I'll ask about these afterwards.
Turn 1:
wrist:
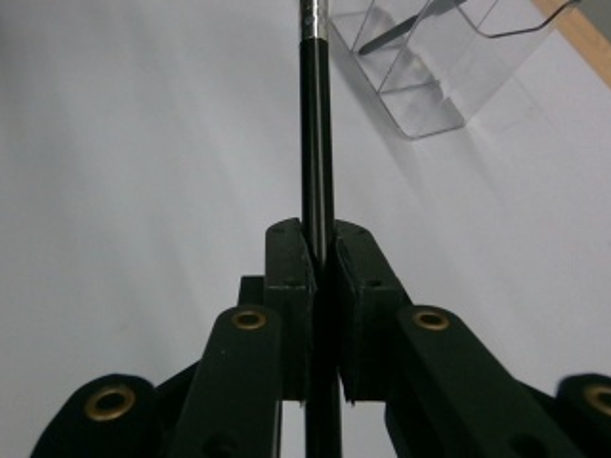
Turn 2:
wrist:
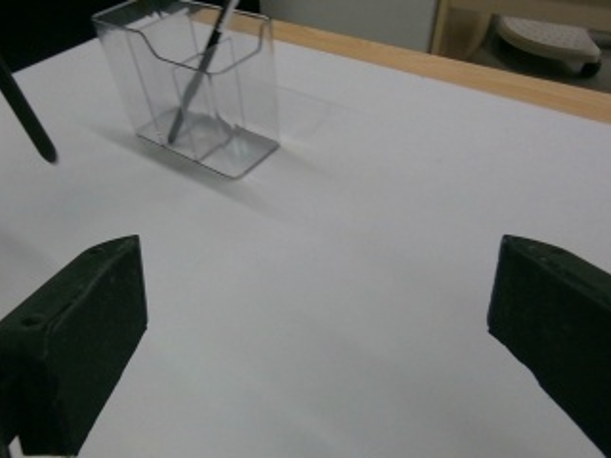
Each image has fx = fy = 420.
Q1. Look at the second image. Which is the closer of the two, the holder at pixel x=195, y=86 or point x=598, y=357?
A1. Point x=598, y=357.

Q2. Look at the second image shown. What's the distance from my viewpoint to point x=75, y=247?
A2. 27 centimetres.

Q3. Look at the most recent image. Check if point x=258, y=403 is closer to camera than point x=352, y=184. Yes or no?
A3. Yes.

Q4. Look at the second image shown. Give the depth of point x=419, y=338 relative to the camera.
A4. 22 centimetres.

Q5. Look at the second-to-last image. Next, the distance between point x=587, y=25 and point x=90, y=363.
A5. 55 centimetres.

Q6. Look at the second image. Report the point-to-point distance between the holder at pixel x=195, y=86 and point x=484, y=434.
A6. 25 centimetres.

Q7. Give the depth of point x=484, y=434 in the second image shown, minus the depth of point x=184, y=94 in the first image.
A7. -7 centimetres.

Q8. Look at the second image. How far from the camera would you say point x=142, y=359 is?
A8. 21 centimetres.

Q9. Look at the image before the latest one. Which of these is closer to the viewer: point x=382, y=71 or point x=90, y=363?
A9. Point x=90, y=363.

